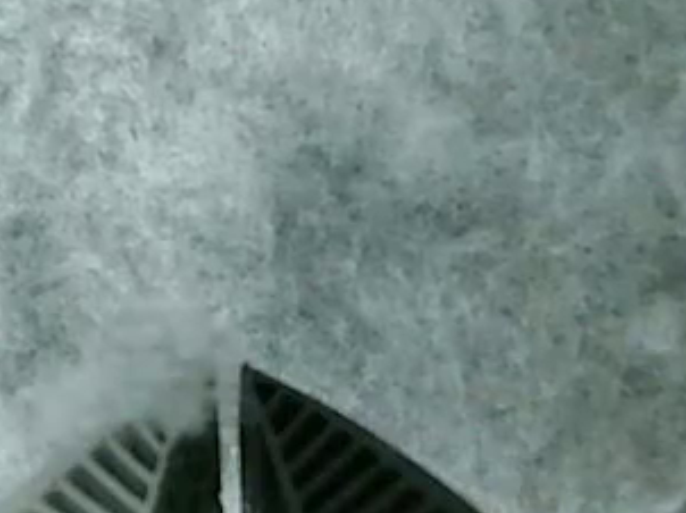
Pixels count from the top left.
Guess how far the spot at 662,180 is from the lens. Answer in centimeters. ~13.3cm
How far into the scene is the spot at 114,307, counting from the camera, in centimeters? ~13.1cm
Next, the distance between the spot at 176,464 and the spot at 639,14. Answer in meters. ~0.078m
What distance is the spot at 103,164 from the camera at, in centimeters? ~12.7cm
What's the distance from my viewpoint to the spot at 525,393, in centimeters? ~13.7cm
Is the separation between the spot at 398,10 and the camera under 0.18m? yes
